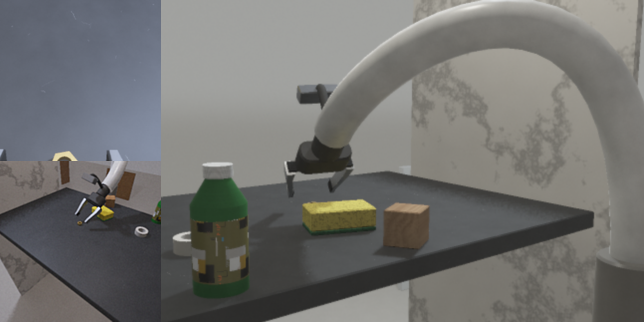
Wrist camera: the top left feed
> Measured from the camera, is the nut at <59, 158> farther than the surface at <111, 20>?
No
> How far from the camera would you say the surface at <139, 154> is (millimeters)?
Its depth is about 189 mm.
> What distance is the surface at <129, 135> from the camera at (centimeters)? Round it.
It's about 20 cm away.
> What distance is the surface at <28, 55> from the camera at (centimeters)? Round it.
24 cm or so.
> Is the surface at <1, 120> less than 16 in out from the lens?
Yes
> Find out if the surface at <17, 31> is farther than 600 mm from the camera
No
